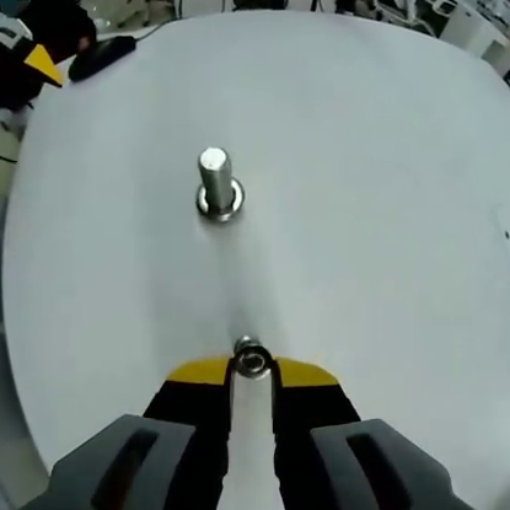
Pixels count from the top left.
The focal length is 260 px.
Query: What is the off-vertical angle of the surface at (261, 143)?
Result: Around 90°
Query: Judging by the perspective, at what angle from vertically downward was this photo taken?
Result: Around 15°
